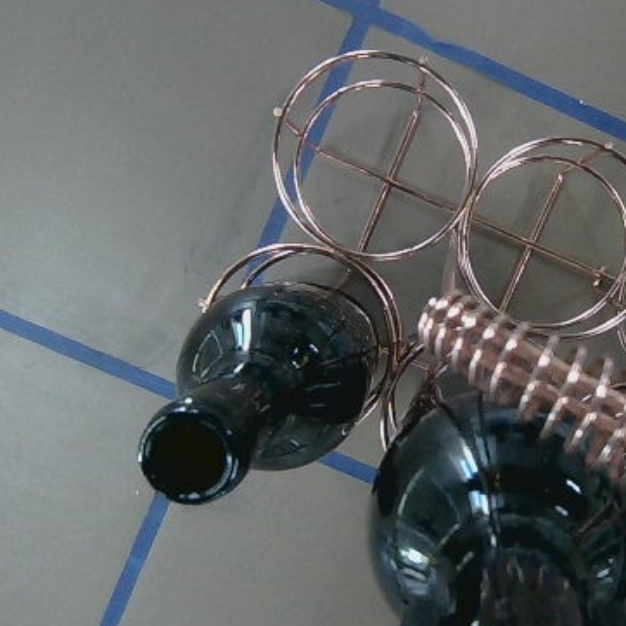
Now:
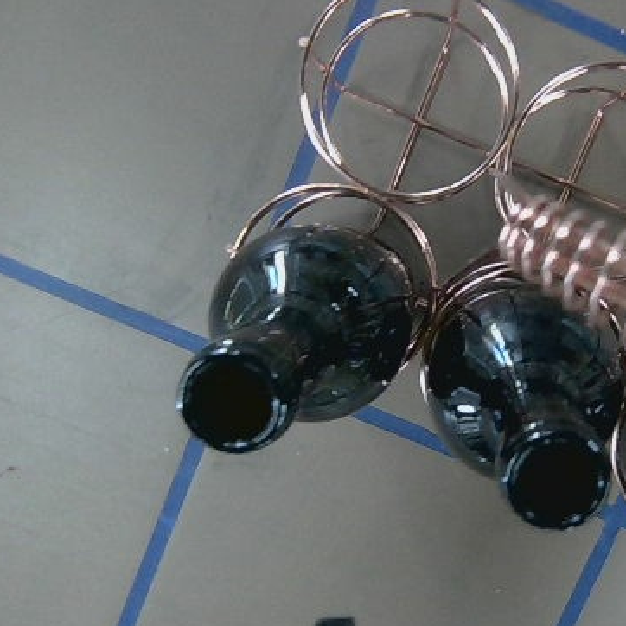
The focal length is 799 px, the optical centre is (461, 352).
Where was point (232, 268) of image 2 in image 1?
[202, 323]
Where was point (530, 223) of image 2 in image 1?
[444, 313]
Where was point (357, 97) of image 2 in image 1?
[330, 158]
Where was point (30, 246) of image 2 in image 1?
[11, 293]
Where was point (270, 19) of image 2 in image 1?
[249, 85]
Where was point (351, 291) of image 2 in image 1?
[313, 347]
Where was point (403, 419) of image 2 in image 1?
[367, 465]
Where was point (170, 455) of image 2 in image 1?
[140, 498]
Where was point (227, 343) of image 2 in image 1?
[187, 401]
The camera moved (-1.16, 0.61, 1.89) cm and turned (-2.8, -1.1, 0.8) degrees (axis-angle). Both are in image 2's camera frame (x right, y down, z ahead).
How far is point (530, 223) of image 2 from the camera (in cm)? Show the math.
Match in image 1: (444, 313)
Lens distortion: small
Without the rotation = (444, 313) rotated by (2.8, 1.1, -0.8) degrees = (458, 274)
Disparity in x = 458 − 530 = -72 px
Pixels from centre = 458 − 461 = -3 px
Depth = (focal length × move right − pixels from centre × move ahead) / disparity = (799 × (-1.16) − (-3) × 1.89) / (-72) = (-926.84 − (-5.67)) / (-72) = -921.17 / (-72) = 12.8 cm
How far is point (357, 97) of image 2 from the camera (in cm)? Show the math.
Match in image 1: (330, 158)
Lens distortion: small
Without the rotation = (330, 158) rotated by (2.8, 1.1, -0.8) degrees = (341, 119)
Disparity in y = 119 − 97 = 22 px
Pixels from centre = 119 − 352 = -233 px
Depth = (focal length × move down − pixels from centre × move ahead) / disparity = (799 × 0.61 − (-233) × 1.89) / 22 = (487.39 − (-440.37)) / 22 = 927.76 / 22 = 42.2 cm
